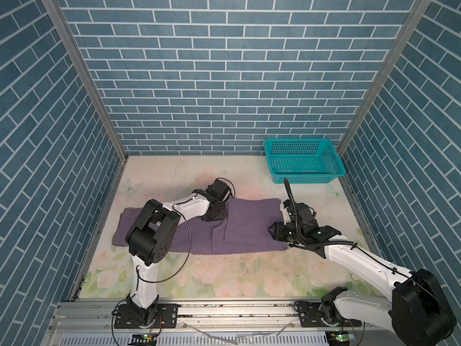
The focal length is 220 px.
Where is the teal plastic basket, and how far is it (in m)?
(310, 160), 1.225 m
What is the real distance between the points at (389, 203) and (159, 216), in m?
0.888
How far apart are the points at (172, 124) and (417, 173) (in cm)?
100.3
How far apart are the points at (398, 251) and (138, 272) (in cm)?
93.0
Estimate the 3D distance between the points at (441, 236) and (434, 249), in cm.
4.9
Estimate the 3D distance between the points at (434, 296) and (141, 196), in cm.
104.4
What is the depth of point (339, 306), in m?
0.629
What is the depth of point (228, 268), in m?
0.858
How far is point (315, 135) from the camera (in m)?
1.169
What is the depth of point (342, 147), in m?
1.203
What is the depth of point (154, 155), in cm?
126.3
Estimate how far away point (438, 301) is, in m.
0.426
